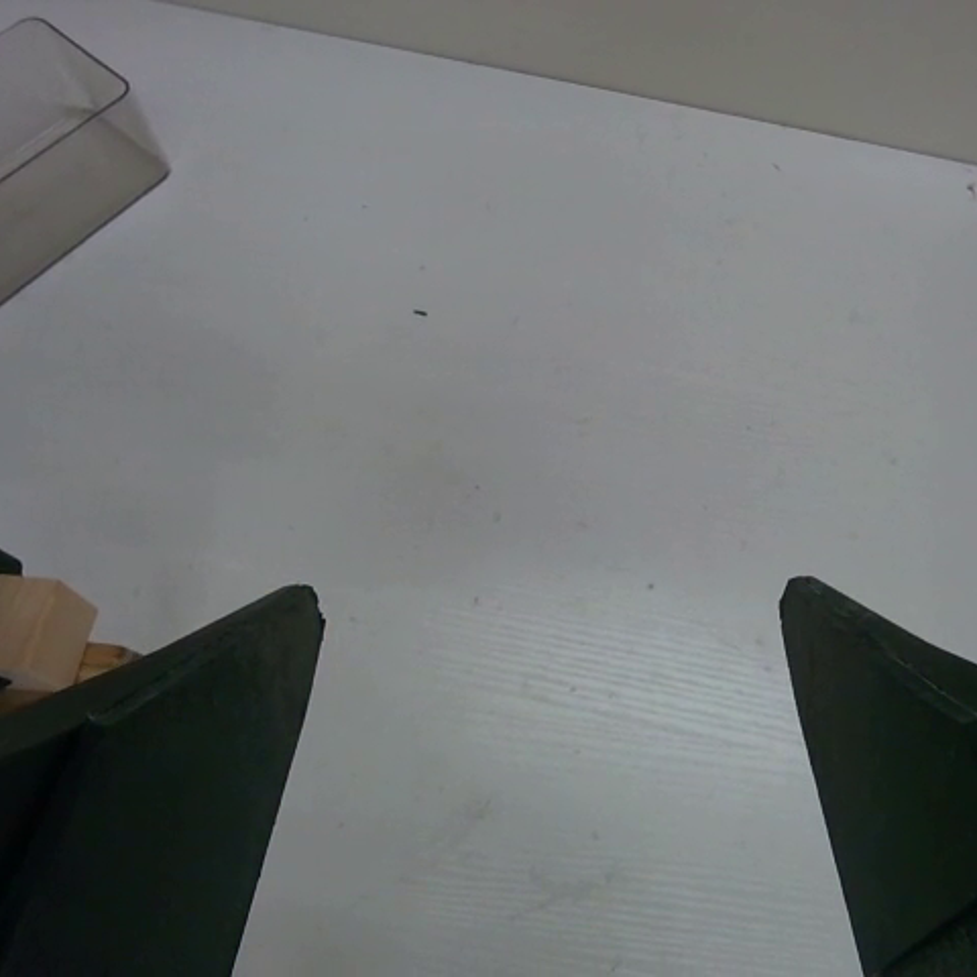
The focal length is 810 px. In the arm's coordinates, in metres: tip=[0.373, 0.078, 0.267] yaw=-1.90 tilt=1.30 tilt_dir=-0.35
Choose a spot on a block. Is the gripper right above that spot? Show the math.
Block: pixel (19, 629)
Spot straight below the gripper: (524, 751)
Offset right in the image ~ -0.159 m
Offset up in the image ~ 0.019 m
Image right, in the arm's axes = (cos(yaw), sin(yaw)) = (cos(-1.90), sin(-1.90)) = (-0.323, -0.946)
Image up, in the arm's axes = (-sin(yaw), cos(yaw)) = (0.946, -0.323)
Move = offset right * image right + offset up * image up = -0.159 * (-0.323, -0.946) + 0.019 * (0.946, -0.323) = (0.069, 0.144) m
Goal = tip + move = (0.373, 0.078) + (0.069, 0.144) = (0.442, 0.222) m
Length of the move = sqrt(0.069**2 + 0.144**2) = 0.160 m
Lined up (within 0.02 m)? 0.160 >= 0.02, so no
